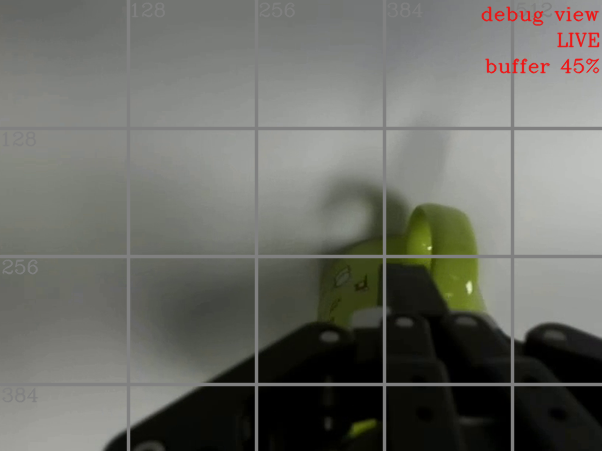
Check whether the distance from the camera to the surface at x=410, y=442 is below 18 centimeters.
yes

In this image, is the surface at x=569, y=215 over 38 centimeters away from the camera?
no

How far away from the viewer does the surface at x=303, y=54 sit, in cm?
23.5

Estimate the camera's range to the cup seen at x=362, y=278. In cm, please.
24.8

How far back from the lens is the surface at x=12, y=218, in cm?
28.9

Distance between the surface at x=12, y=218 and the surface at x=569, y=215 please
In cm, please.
28.5

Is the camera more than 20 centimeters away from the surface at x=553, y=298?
yes

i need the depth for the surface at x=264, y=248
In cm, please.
28.4

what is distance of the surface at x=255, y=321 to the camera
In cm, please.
30.8

